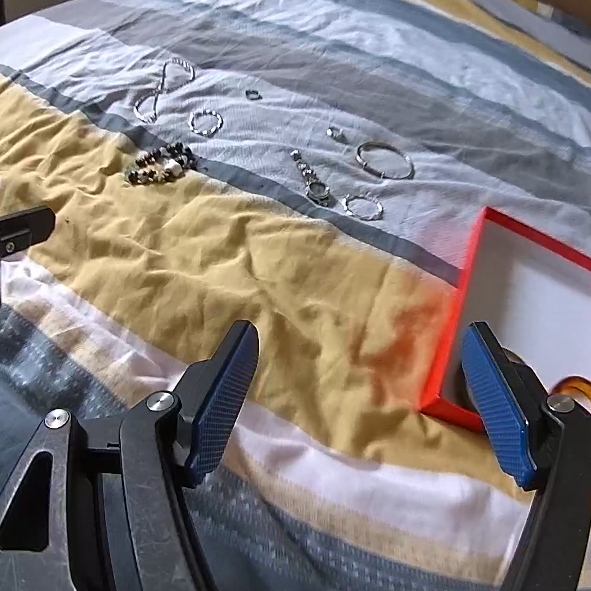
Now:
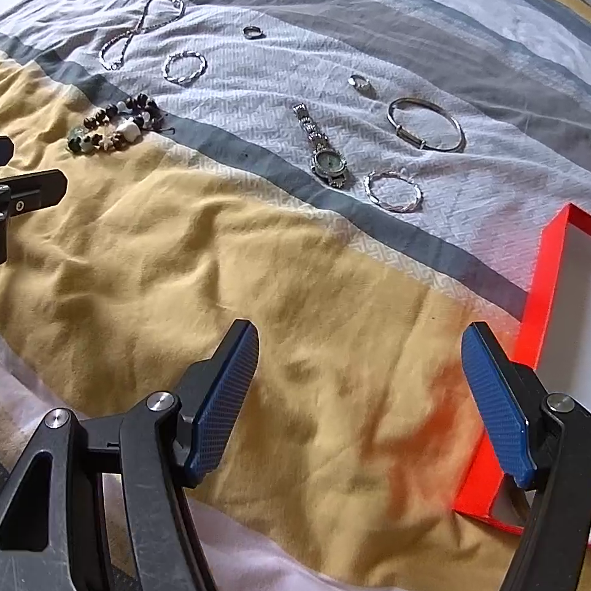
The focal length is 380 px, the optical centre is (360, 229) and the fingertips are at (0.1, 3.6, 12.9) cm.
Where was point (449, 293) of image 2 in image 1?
[403, 268]
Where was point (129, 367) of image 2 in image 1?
[200, 311]
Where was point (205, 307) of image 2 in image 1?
[247, 275]
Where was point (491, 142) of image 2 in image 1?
[434, 170]
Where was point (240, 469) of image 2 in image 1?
[275, 369]
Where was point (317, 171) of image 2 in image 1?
[310, 195]
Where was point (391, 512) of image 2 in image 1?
[374, 401]
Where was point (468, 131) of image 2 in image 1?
[417, 164]
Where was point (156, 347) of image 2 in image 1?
[220, 296]
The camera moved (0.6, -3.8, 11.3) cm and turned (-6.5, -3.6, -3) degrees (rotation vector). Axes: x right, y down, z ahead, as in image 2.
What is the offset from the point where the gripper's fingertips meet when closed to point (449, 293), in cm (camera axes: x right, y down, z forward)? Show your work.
In image 1: (403, 268)
Lens distortion: small
Corrected for the turn = (403, 268) rotated by (6.5, 3.6, 3) degrees = (426, 228)
Disparity in y = 228 - 293 = -65 px
Pixels from centre = 228 - 229 = -1 px
Depth = (focal length * move down - pixels from centre * move ahead) / disparity = (380 * (-3.8) - (-1) * 11.3) / (-65) = (-1444 - (-11.3)) / (-65) = -1432.7 / (-65) = 22.0 cm
Right of the camera ≈ 5.3 cm
Down from the camera ≈ 3.8 cm
From the fingertips = (right, down, depth) - fingertips = (5.3, 3.8, 22.0) - (0.1, 3.6, 12.9) = (5.2, 0.2, 9.1) cm
If I closed now, would that point be between the fingertips? no
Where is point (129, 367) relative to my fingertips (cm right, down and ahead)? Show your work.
In image 1: (200, 311)
Lens distortion: too large to triangulate
Depth ≈ 13.8 cm
Right of the camera ≈ -10.3 cm
Down from the camera ≈ 6.1 cm
From the fingertips = (right, down, depth) - fingertips = (-10.3, 6.1, 13.8) - (0.1, 3.6, 12.9) = (-10.4, 2.5, 0.9) cm
If I closed now, would that point be between the fingertips? no
